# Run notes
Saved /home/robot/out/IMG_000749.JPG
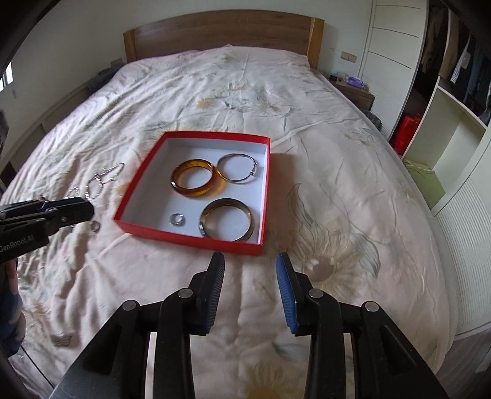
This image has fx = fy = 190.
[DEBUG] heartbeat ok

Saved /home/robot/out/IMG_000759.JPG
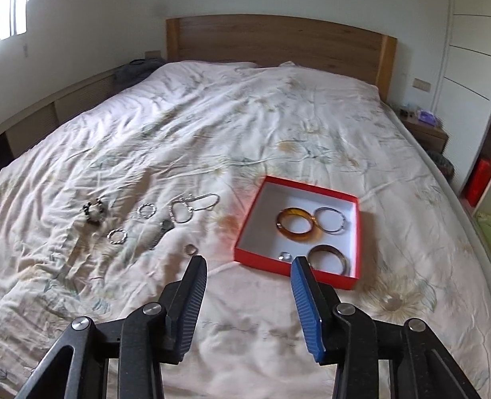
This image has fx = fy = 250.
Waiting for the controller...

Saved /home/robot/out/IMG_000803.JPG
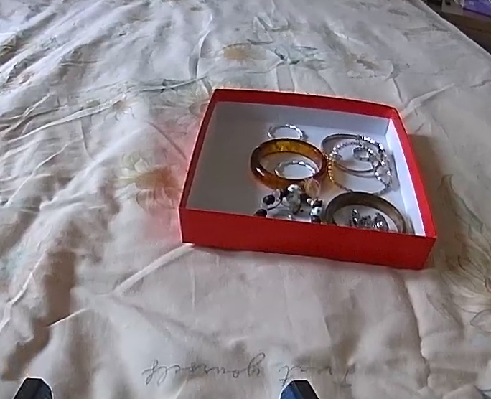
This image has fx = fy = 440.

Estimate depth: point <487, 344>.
~28.8 cm
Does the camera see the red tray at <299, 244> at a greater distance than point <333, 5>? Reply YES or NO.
NO
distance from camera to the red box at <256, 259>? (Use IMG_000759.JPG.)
~37.7 cm
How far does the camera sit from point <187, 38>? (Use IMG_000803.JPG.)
~76.5 cm
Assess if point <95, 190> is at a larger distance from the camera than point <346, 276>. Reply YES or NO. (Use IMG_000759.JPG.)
YES
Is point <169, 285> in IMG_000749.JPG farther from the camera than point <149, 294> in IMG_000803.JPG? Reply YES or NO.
NO
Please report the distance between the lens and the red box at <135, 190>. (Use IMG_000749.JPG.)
~25.9 cm
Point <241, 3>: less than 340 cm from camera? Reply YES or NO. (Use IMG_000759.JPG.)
YES
